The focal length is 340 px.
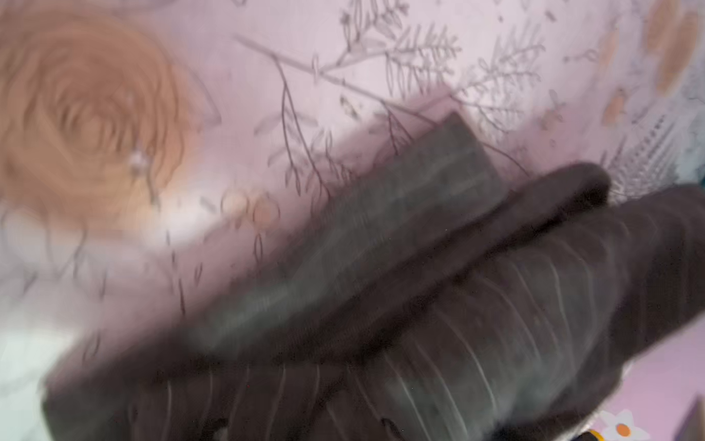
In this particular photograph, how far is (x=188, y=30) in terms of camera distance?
0.233 ft

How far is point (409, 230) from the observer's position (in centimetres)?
12.8

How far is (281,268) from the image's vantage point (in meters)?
0.106

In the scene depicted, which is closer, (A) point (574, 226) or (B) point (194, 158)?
(B) point (194, 158)

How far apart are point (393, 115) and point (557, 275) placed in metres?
0.085

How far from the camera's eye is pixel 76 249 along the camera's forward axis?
7.1cm

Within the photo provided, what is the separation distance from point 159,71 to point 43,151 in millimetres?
28

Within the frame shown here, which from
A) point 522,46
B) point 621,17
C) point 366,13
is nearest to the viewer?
point 366,13

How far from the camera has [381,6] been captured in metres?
0.097

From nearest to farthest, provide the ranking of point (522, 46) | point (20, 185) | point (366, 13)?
point (20, 185) < point (366, 13) < point (522, 46)

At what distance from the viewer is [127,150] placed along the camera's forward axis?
0.233ft

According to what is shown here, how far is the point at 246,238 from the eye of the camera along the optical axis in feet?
0.318

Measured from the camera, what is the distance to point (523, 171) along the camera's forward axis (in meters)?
0.173

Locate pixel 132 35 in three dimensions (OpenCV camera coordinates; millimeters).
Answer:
(-44, -35, 65)

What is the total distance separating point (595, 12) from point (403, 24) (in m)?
0.102

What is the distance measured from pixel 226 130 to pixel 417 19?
6.4 cm

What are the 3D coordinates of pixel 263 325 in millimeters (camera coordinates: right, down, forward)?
(-29, 32, 106)

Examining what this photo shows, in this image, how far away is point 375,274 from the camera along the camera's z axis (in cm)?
12.5

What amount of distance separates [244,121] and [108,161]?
0.032 metres

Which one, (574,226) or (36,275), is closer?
(36,275)

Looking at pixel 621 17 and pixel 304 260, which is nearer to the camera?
pixel 304 260

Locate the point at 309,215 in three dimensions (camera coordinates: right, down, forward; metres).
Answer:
(-0.014, -0.001, 0.108)
